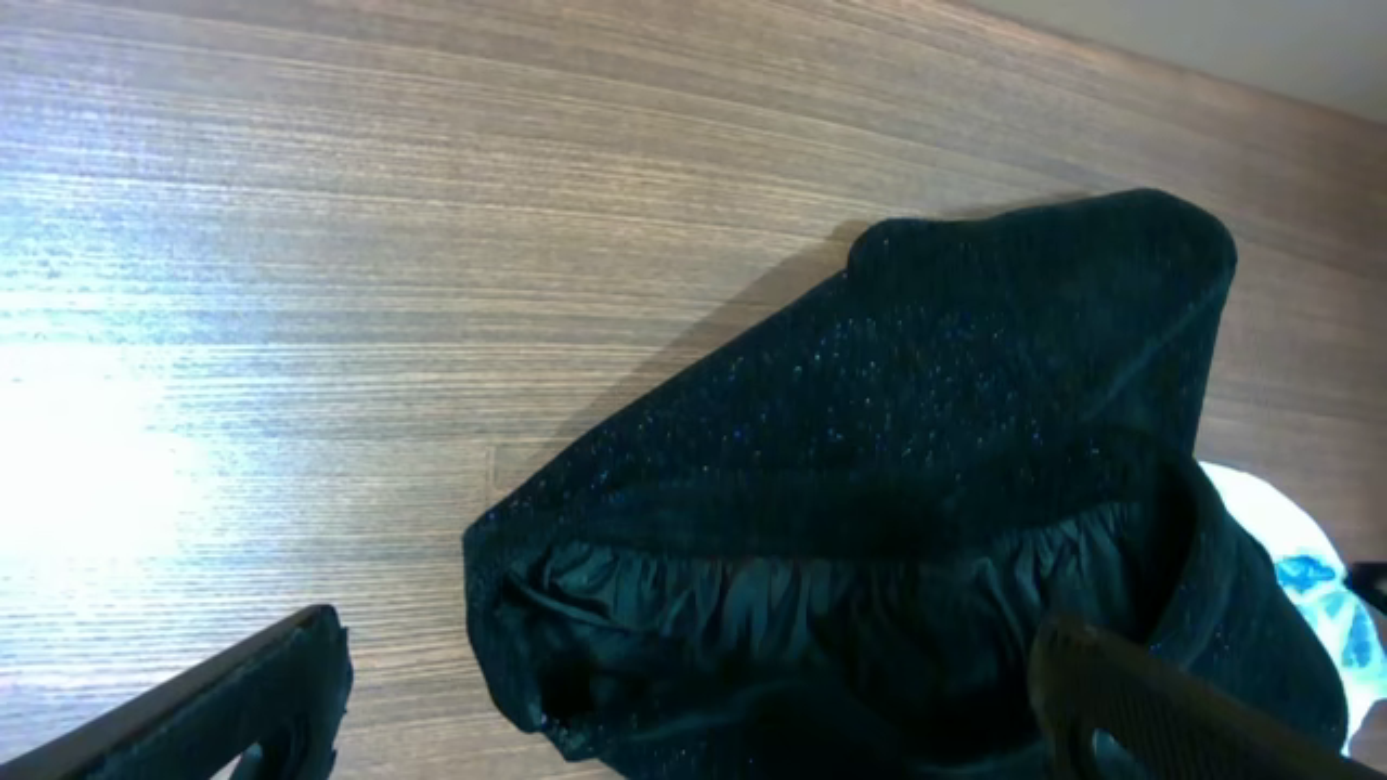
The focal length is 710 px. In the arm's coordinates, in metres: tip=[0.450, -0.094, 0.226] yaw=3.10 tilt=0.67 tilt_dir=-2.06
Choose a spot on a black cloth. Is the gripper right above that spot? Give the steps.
Black cloth: pixel (776, 566)
Where the gripper would land: (526, 535)
Offset right in the picture ≈ 0.111 m
Offset up in the picture ≈ -0.013 m
Picture right, in the arm's axes = (cos(yaw), sin(yaw)) = (cos(3.10), sin(3.10)) = (-0.999, 0.042)
Picture up, in the arm's axes = (-sin(yaw), cos(yaw)) = (-0.042, -0.999)
Move = offset right · picture right + offset up · picture up = 0.111 · (-0.999, 0.042) + (-0.013) · (-0.042, -0.999) = (-0.110, 0.018) m
Target = tip + move = (0.450, -0.094) + (-0.110, 0.018) = (0.340, -0.076) m
Length of the move = √((-0.110)² + 0.018²) = 0.111 m
Lined up (within 0.02 m)? 0.111 ≥ 0.02, so no
